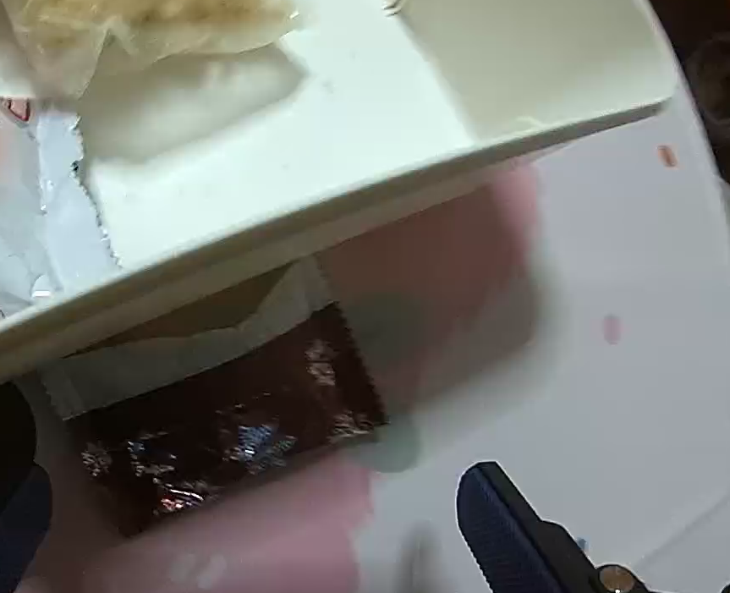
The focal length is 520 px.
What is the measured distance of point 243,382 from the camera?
0.14m

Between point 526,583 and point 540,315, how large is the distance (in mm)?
124

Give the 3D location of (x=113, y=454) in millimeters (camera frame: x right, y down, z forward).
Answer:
(-66, 43, 124)

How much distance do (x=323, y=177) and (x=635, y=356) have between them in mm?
154

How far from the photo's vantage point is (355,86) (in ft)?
0.57

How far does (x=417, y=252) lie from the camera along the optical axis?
0.566 ft

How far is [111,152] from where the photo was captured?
0.14 m

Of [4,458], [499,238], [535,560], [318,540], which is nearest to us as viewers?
[535,560]

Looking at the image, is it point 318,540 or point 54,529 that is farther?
point 318,540

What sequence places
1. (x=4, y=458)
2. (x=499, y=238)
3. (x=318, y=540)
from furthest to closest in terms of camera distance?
(x=499, y=238)
(x=318, y=540)
(x=4, y=458)

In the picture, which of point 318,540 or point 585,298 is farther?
point 585,298

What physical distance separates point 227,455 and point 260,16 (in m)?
0.14

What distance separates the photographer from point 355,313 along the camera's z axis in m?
0.16

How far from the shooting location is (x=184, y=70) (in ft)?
0.50

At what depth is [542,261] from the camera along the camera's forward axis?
0.635 ft

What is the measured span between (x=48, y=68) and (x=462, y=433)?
0.574 feet

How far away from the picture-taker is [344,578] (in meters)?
0.15

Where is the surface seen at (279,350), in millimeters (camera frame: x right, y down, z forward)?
(-24, 15, 143)

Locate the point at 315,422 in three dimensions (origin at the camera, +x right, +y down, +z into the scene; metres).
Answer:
(-0.014, 0.036, 0.145)

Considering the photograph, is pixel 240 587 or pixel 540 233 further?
pixel 540 233

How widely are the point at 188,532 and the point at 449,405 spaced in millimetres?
92

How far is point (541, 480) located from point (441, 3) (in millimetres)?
171

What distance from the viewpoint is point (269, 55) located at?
16.4cm
